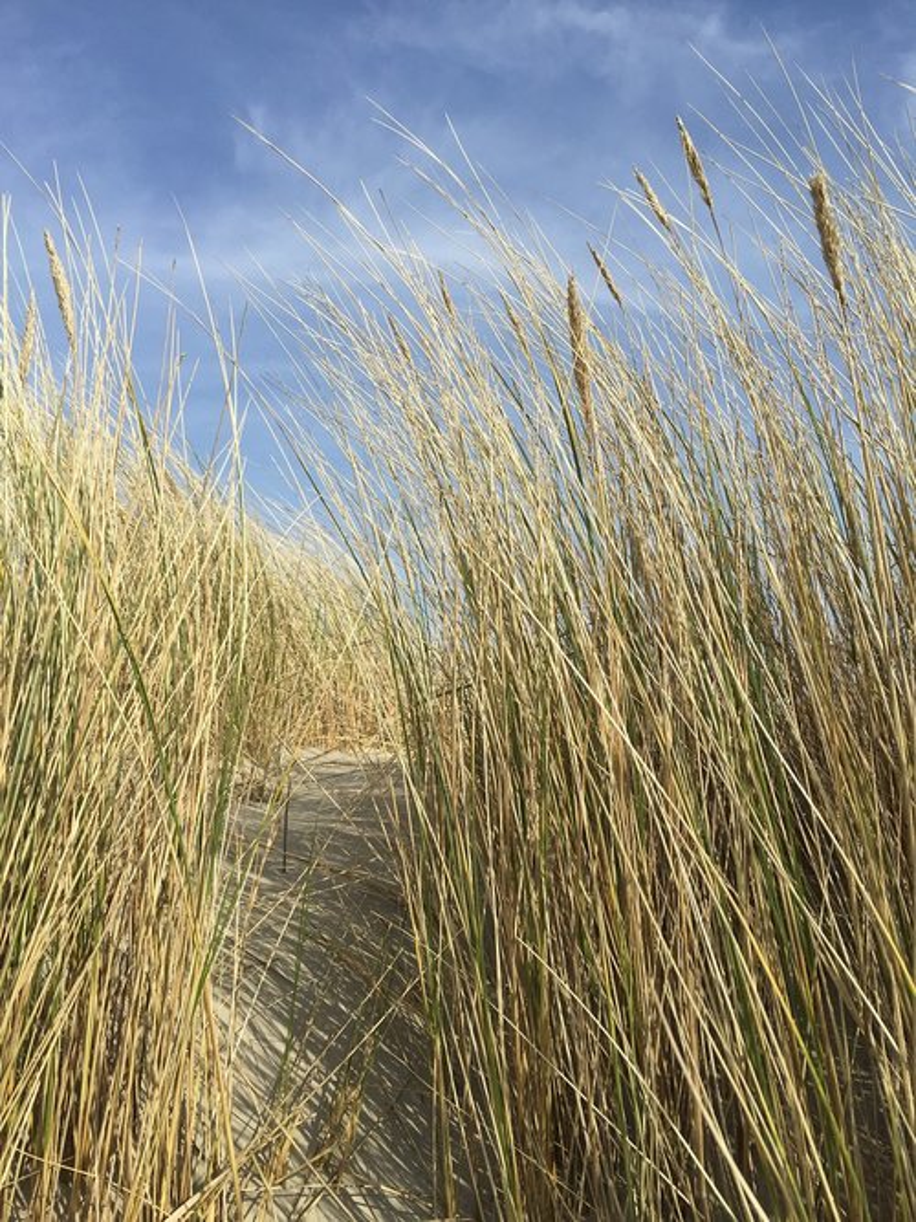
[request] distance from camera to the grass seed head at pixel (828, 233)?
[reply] 1.97 m.
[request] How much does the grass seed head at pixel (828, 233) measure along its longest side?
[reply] 0.15 m.
